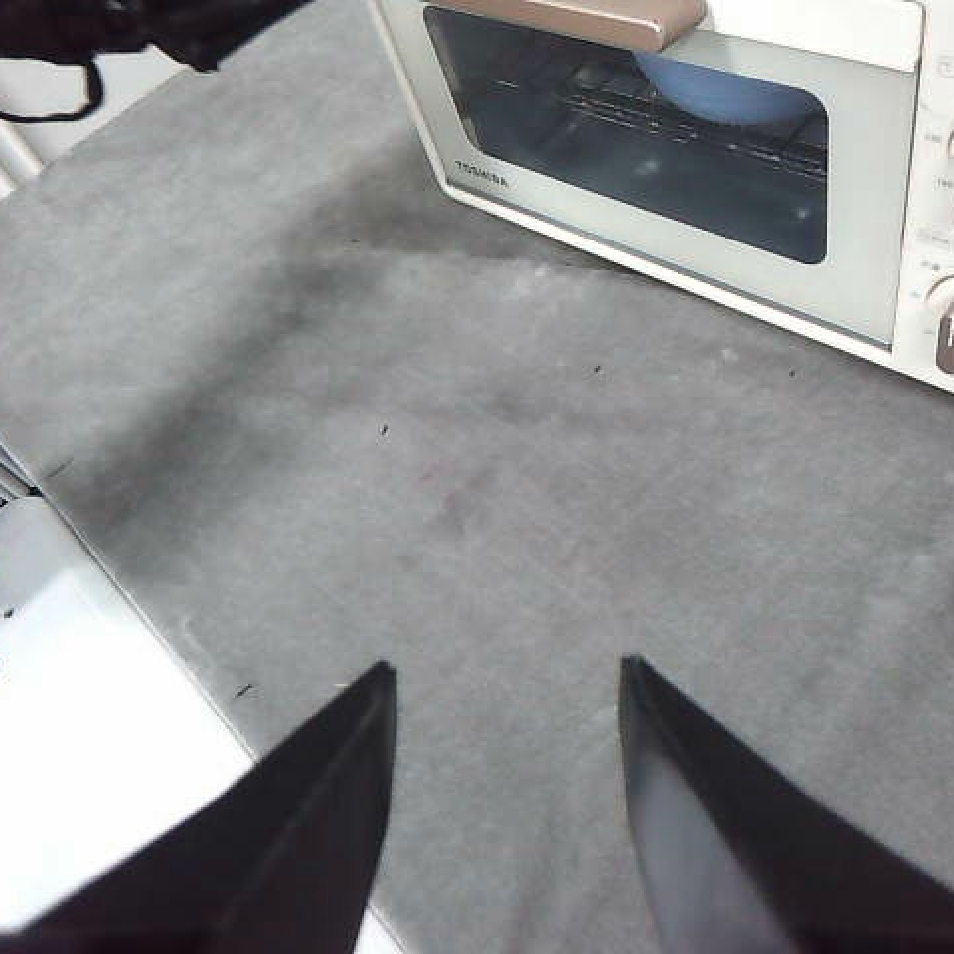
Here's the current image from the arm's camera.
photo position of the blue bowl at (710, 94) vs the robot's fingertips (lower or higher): Higher.
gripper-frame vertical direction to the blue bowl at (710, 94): Up.
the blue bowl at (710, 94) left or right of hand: Right.
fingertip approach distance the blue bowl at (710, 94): 294 mm.
